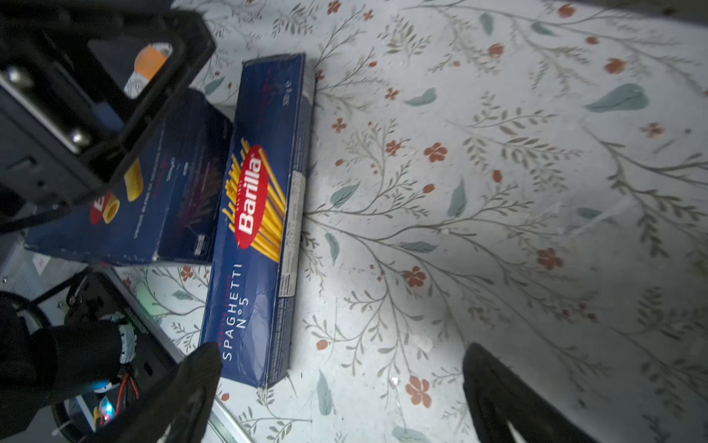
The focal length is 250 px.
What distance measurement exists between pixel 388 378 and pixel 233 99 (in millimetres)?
313

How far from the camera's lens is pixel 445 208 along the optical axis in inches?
7.63

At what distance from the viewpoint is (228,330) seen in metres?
0.194

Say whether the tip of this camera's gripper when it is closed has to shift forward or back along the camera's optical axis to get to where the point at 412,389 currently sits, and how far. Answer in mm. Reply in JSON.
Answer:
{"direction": "forward", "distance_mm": 83}

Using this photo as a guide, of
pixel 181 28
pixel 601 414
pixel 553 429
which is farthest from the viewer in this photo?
pixel 601 414

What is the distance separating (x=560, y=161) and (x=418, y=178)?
0.316 ft

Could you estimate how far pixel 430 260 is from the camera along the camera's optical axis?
0.190 m

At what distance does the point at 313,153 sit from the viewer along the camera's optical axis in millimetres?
243

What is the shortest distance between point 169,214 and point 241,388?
154 mm

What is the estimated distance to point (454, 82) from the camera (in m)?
0.211

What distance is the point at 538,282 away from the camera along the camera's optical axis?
0.543 feet

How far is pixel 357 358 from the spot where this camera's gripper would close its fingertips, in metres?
0.113

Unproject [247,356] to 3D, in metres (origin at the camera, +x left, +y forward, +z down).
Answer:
(0.070, 0.185, 0.098)

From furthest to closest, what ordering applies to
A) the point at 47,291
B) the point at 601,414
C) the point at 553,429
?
the point at 47,291, the point at 601,414, the point at 553,429

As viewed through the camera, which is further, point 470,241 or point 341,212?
point 341,212

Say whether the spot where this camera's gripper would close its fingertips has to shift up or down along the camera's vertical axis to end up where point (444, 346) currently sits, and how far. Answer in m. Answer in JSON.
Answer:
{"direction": "down", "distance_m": 0.037}

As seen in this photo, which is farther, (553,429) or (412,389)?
(412,389)

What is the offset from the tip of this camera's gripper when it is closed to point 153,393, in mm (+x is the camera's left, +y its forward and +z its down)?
(50, -27, -5)

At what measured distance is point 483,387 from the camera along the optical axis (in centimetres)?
8.4

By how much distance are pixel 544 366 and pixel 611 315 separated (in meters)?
0.049

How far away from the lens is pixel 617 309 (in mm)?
150

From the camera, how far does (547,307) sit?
6.35 inches

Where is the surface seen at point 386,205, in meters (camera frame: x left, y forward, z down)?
(-0.038, 0.209, -0.008)

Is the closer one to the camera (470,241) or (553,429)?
(553,429)

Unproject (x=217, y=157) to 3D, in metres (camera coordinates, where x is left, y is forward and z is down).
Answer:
(0.112, 0.226, -0.049)

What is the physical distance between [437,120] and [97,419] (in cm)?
43.0

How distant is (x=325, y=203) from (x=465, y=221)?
0.117m
